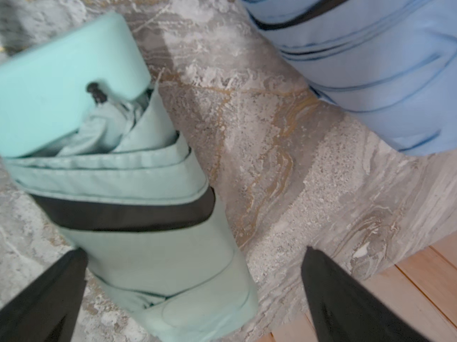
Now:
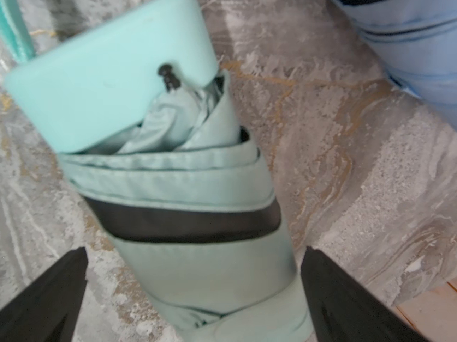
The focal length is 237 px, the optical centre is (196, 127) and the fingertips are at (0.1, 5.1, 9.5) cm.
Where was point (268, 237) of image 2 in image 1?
[199, 226]
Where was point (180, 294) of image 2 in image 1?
[128, 278]
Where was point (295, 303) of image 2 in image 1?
[235, 284]
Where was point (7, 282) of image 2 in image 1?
out of view
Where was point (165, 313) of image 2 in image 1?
[115, 297]
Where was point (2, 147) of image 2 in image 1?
out of view
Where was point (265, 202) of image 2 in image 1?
[192, 196]
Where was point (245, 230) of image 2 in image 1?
[177, 221]
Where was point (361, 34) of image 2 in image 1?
[279, 52]
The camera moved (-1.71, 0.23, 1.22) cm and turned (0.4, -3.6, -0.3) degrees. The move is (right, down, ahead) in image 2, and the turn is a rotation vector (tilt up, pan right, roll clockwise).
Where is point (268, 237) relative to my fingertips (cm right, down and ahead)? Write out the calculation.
In image 1: (199, 226)
Lens distortion: small
Without the rotation = (199, 226) rotated by (-0.4, 3.6, 0.3) degrees = (213, 228)
Shift in x = 213 - 268 = -55 px
Pixels from centre = 213 - 196 = 17 px
Depth = (focal length * move right - pixels from centre * move ahead) / shift = (237 * (-1.71) - 17 * 1.22) / (-55) = (-405.27 - 20.74) / (-55) = -426.01 / (-55) = 7.7 cm
Right of the camera: about 2.4 cm
Down from the camera: about 3.4 cm
From the fingertips = (right, down, depth) - fingertips = (2.4, 3.4, 7.7) - (0.1, 5.1, 9.5) = (2.3, -1.7, -1.8) cm
Is that point where the fingertips would close? no
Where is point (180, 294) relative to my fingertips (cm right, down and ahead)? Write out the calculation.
In image 1: (128, 278)
Lens distortion: small
Without the rotation = (128, 278) rotated by (-0.4, 3.6, 0.3) degrees = (143, 278)
Shift in x = 143 - 180 = -37 px
Pixels from centre = 143 - 196 = -53 px
Depth = (focal length * move right - pixels from centre * move ahead) / shift = (237 * (-1.71) - (-53) * 1.22) / (-37) = (-405.27 - (-64.66)) / (-37) = -340.61 / (-37) = 9.2 cm
Right of the camera: about -0.6 cm
Down from the camera: about 6.0 cm
From the fingertips = (right, down, depth) - fingertips = (-0.6, 6.0, 9.2) - (0.1, 5.1, 9.5) = (-0.7, 0.9, -0.3) cm
Is that point where the fingertips would close? yes
